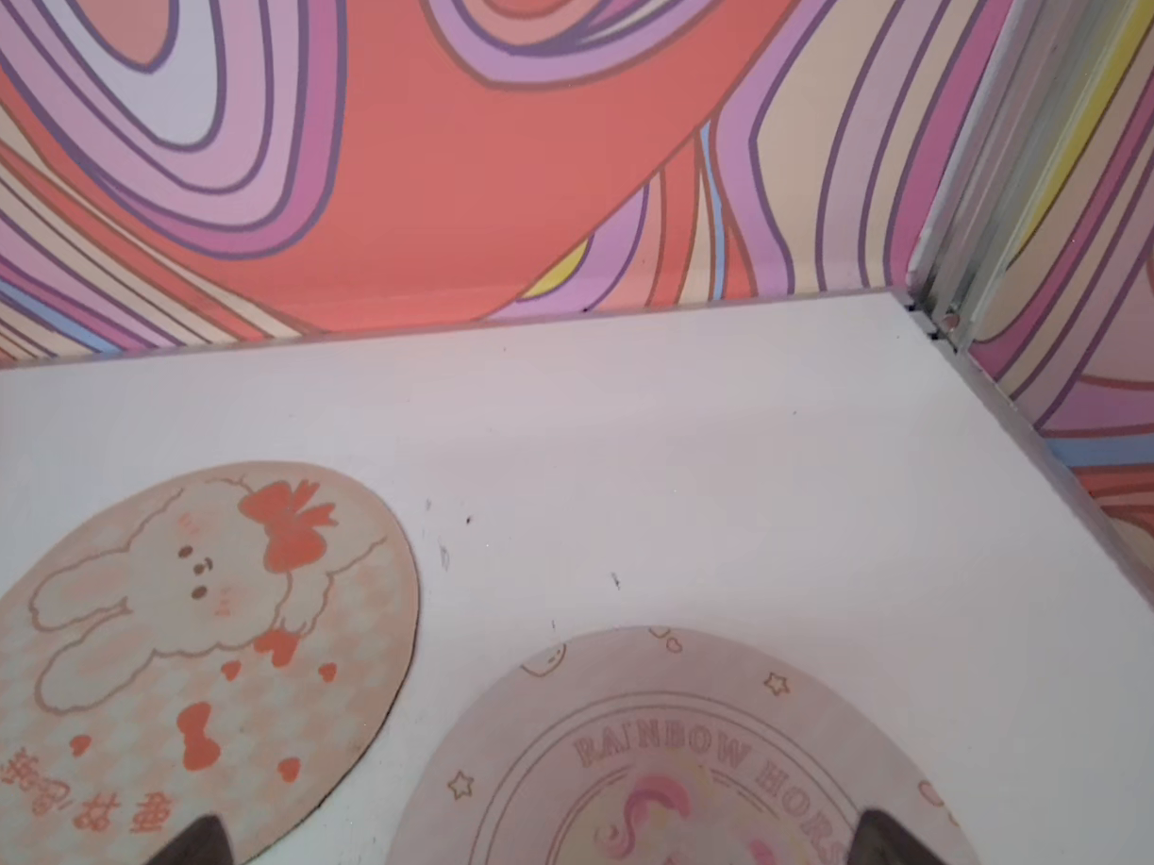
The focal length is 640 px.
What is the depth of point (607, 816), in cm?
20.2
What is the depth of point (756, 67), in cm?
34.0
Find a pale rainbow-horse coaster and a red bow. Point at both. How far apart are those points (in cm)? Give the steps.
Pale rainbow-horse coaster: pixel (659, 834), depth ≈ 19.8 cm
Red bow: pixel (199, 739), depth ≈ 22.1 cm
Offset in the image plane ≈ 15.7 cm
Depth offset = 22.1 − 19.8 = 2.3 cm
Total distance = √(offset in the image plane² + depth offset²) = √(15.7² + 2.3²) = 15.9 cm
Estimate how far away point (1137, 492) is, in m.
0.320
